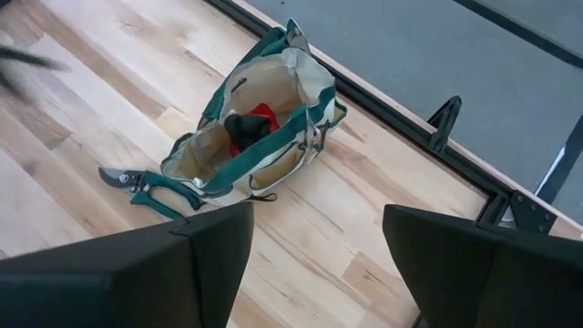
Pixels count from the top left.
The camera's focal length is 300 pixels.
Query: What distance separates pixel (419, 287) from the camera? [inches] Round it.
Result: Approx. 3 inches
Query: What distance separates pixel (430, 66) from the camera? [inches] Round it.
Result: Approx. 59 inches
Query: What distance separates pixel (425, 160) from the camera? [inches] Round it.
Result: Approx. 17 inches
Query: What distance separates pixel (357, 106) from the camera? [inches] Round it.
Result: Approx. 19 inches
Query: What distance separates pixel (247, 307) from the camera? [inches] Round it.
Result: Approx. 15 inches
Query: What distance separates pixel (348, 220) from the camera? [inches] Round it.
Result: Approx. 16 inches
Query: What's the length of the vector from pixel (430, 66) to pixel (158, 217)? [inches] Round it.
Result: Approx. 60 inches
